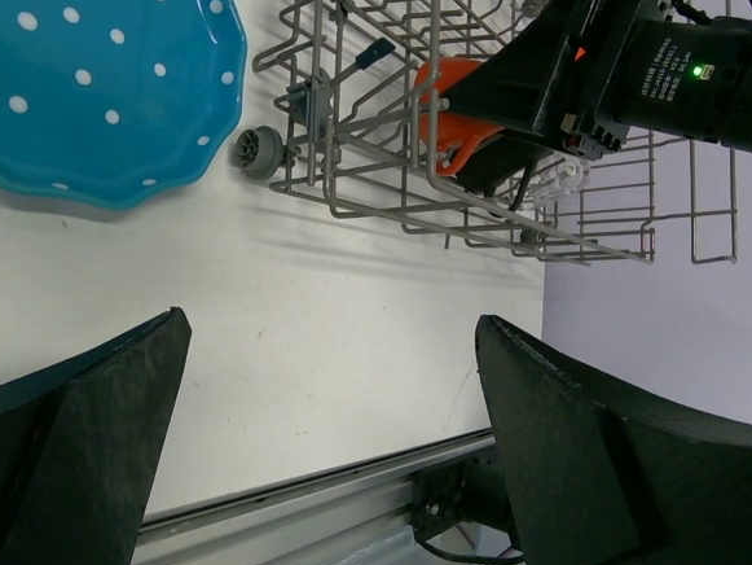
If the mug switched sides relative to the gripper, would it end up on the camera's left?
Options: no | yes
yes
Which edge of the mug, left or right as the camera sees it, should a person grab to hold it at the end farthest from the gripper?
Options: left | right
right
